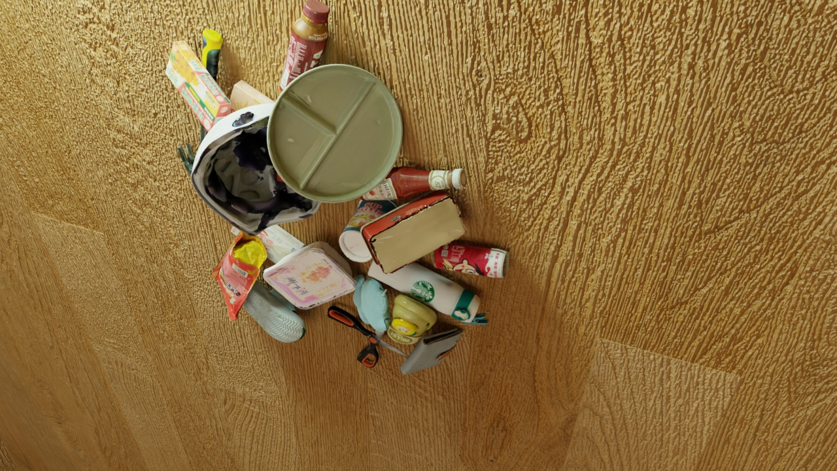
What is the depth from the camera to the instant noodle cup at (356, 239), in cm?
112.7
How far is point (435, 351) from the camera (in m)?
1.254
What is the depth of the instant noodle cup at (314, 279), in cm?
127.1
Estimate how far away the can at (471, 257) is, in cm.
111.0
